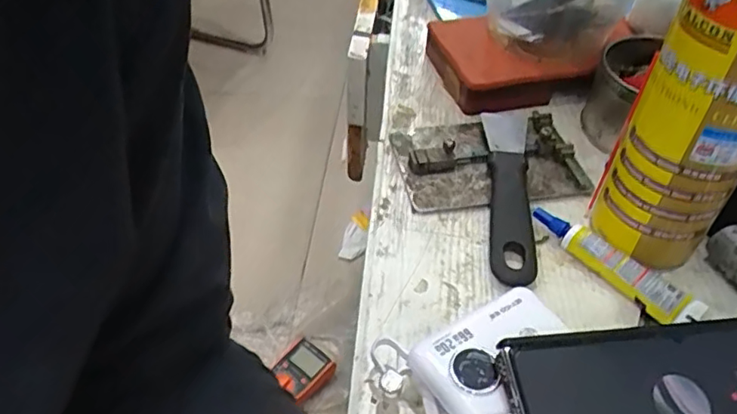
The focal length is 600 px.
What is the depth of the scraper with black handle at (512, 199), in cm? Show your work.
Edges: (504, 111), (514, 286)
True size ≈ 11.9 cm
Size in the image = √((514 − 504)² + (286 − 111)²) = 175 px
Depth = focal length × true size / size in the image = 600 × 11.9 / 175 = 40.8 cm
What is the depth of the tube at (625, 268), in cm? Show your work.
Edges: (532, 210), (698, 320)
True size ≈ 11.9 cm
Size in the image = √((698 − 532)² + (320 − 210)²) = 199 px
Depth = focal length × true size / size in the image = 600 × 11.9 / 199 = 35.9 cm
